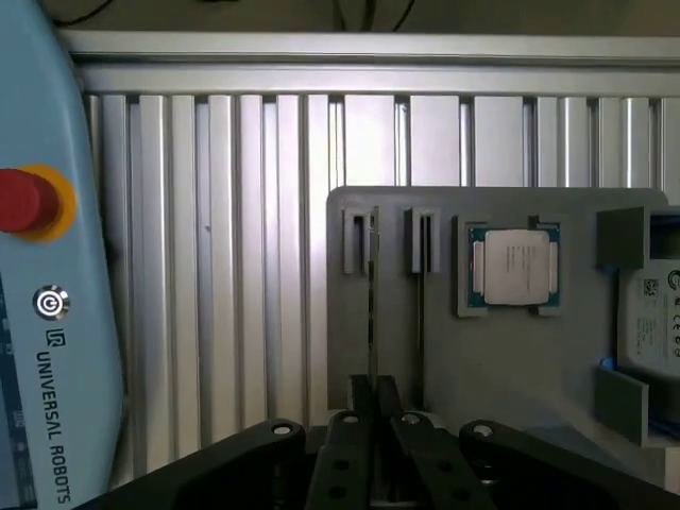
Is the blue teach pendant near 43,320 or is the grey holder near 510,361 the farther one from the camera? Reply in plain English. The grey holder, by depth.
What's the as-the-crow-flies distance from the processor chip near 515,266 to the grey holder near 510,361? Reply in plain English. About 5.9cm.
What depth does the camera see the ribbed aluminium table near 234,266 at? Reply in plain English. Roughly 25.0cm.
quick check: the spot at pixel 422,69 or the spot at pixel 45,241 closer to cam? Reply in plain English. It's the spot at pixel 45,241.
